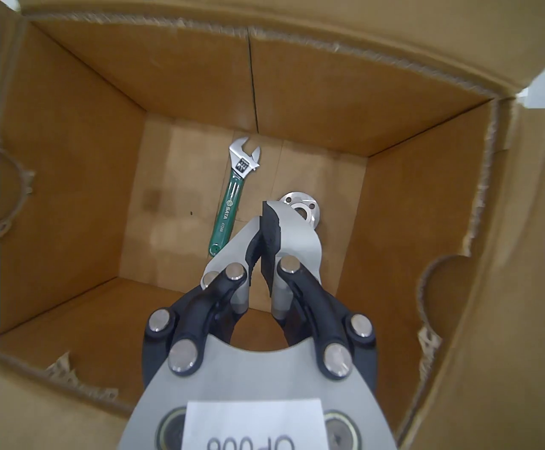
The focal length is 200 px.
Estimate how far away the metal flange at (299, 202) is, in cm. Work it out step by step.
Physical size ≈ 5.2 cm
Edges: (288, 192), (319, 218)
Apparent size = sqrt((319 - 288)^2 + (218 - 192)^2) = 40 px
Depth = focal length * physical size / apparent size = 200 * 5.2 / 40 = 26.0 cm
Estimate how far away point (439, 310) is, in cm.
11.9
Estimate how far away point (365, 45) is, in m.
0.099
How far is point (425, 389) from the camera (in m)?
0.114
